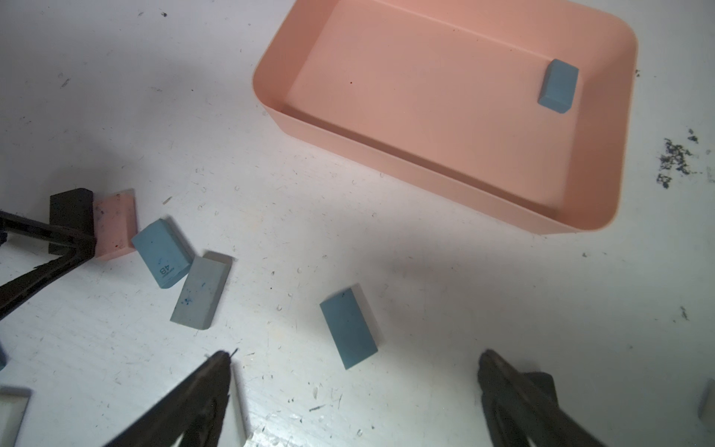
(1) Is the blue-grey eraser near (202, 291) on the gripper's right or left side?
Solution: left
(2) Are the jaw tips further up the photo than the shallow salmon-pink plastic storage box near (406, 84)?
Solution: no
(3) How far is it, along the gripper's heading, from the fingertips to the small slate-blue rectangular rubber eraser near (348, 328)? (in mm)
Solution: roughly 63 millimetres
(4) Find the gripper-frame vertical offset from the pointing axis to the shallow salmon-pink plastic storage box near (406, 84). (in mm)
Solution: 90 millimetres up
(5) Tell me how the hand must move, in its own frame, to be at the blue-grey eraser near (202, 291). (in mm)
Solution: 110 millimetres left, 33 millimetres down, 76 millimetres forward
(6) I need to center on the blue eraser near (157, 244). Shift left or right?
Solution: left
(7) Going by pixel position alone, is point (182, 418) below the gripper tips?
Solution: yes
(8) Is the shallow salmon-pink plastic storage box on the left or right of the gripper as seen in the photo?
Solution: right
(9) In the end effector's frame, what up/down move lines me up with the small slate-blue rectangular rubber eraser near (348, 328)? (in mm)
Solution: 52 millimetres down
